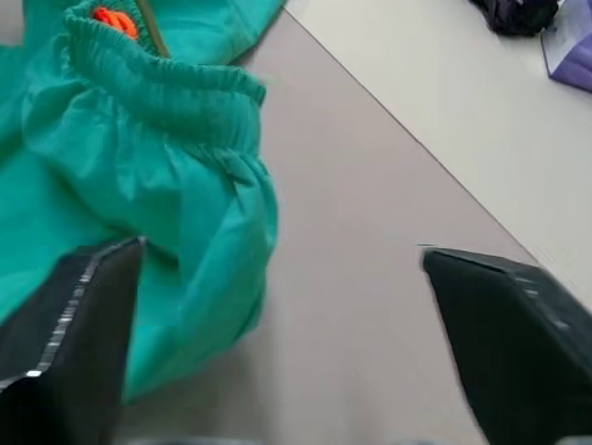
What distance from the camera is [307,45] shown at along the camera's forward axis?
1.421ft

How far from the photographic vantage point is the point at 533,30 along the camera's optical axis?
0.541m

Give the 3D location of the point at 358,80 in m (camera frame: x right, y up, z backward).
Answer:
(0.052, 0.118, -0.418)

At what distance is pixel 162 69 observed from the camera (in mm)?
149

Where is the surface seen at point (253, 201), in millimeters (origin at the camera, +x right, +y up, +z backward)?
(-11, 5, -123)

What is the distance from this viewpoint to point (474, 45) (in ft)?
1.684

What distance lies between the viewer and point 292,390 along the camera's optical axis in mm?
229

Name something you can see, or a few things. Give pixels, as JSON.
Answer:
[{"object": "wire hanger", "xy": [143, 6]}]

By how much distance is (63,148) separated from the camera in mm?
173

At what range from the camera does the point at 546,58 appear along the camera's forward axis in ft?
1.726

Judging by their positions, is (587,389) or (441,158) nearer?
(587,389)

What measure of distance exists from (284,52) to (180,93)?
290mm

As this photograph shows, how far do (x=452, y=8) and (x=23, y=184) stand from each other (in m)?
0.482

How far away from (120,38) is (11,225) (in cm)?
14.0

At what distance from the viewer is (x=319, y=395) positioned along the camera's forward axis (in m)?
0.231

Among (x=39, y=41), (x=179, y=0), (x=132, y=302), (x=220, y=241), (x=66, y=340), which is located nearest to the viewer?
(x=66, y=340)

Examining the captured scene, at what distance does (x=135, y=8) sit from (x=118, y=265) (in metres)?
0.178

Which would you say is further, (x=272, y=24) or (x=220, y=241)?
(x=272, y=24)
